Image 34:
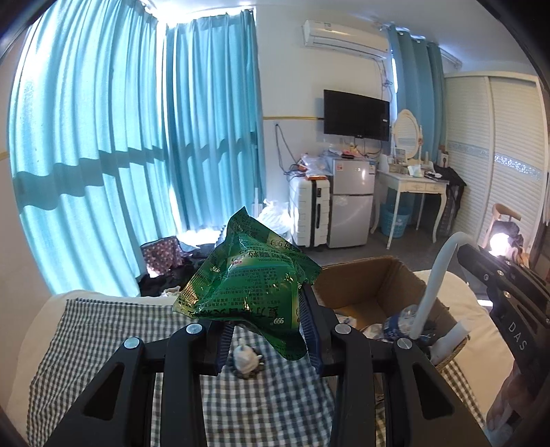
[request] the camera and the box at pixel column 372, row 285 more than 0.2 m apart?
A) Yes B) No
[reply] A
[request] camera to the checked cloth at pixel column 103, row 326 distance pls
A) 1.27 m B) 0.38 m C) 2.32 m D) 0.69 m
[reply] B
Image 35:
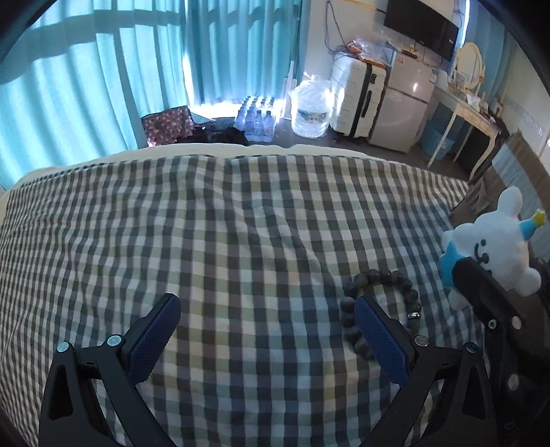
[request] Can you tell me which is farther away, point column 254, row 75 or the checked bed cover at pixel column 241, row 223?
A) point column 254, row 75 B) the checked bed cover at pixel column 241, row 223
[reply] A
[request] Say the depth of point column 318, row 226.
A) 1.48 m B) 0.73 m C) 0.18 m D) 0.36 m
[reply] C
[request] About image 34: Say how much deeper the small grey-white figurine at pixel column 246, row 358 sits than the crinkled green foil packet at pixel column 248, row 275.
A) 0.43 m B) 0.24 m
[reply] B
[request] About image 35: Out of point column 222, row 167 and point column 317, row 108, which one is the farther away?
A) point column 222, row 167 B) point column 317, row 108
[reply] B
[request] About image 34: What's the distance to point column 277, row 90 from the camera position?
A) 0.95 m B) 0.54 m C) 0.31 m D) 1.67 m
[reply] D
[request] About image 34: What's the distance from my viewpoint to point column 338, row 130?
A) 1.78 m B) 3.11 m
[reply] A
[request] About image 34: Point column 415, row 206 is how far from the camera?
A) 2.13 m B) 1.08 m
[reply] A
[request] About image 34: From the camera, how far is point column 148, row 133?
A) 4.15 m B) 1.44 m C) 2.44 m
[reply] B
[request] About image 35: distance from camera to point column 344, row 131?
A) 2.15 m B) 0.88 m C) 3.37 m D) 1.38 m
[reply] D
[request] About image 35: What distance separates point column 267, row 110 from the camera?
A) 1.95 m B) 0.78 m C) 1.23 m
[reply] C
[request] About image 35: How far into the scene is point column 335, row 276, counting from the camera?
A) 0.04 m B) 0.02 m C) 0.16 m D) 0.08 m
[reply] C
